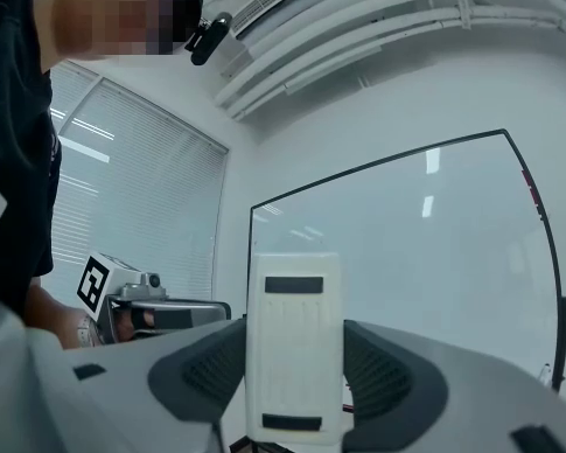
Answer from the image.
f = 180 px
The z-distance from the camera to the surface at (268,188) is 150.4cm.
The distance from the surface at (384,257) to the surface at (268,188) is 115.0cm.
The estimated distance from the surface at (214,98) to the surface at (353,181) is 158.7cm.
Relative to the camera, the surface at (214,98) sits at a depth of 143.3cm.
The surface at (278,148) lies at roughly 157.5cm from the camera.
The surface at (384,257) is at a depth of 54.9cm.
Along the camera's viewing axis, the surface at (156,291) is 19.7cm out.
